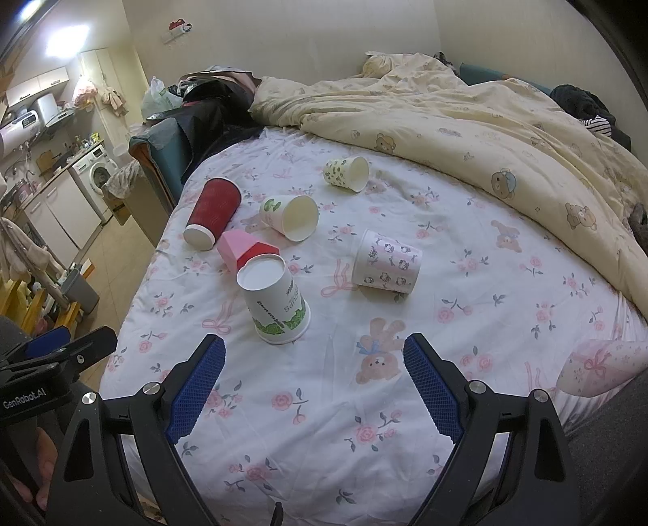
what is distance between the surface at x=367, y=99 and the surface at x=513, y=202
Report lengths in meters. Somewhere around 0.61 m.
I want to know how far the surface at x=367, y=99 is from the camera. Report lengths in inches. Estimated at 27 in.
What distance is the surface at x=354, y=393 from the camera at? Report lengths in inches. It's 8 in away.
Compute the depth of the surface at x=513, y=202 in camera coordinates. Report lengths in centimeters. Looks like 31 cm.
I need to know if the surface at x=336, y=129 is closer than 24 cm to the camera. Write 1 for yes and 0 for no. 0
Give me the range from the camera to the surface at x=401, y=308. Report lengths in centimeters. Close to 27 cm.
